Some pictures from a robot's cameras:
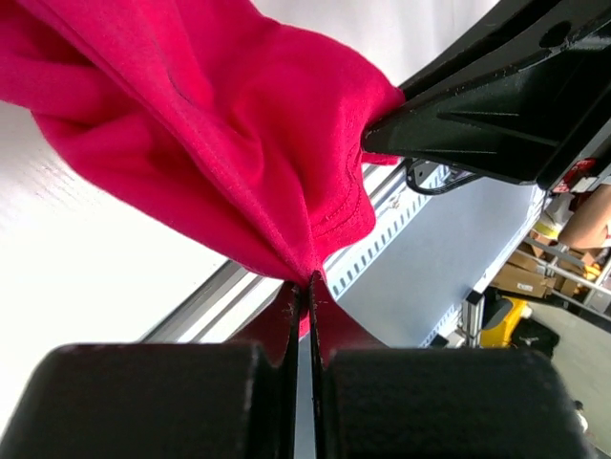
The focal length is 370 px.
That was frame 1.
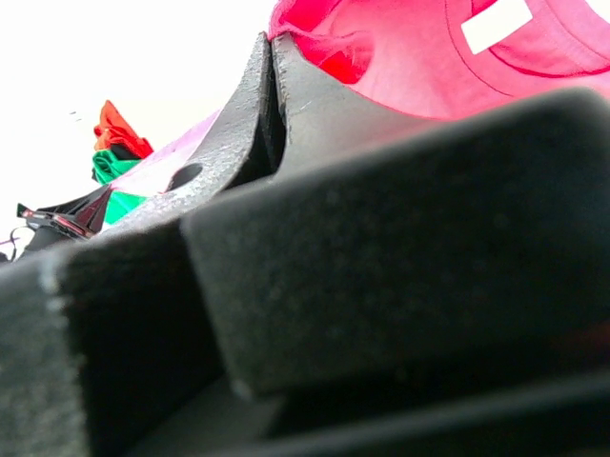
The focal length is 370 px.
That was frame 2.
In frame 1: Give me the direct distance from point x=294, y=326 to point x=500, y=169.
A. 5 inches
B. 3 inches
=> A
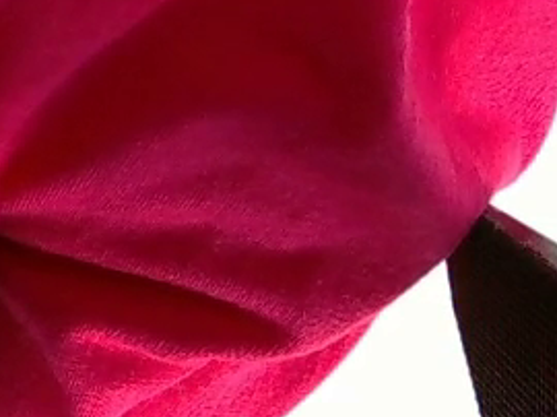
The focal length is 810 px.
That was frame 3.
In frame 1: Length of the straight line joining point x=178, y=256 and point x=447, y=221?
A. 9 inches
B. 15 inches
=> B
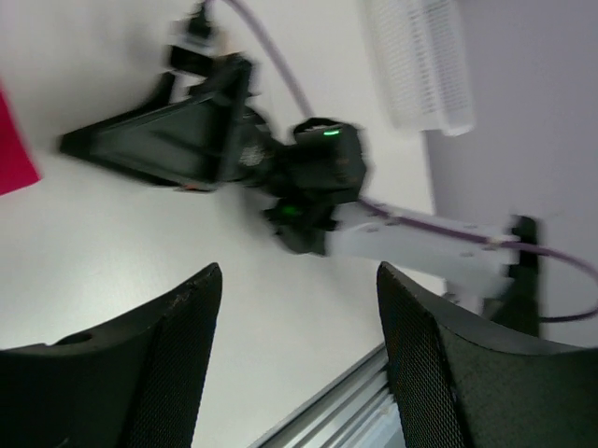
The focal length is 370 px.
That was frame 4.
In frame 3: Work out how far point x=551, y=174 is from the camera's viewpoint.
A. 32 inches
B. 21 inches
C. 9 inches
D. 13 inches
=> B
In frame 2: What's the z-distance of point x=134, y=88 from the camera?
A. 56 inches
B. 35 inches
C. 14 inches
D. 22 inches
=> D
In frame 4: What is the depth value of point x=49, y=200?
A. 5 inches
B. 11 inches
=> B
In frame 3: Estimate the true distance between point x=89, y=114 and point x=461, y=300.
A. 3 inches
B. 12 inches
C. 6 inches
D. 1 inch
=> A
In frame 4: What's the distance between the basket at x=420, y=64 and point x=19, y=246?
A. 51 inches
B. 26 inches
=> B
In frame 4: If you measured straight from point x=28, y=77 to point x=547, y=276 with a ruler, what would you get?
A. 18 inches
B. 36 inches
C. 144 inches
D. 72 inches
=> B
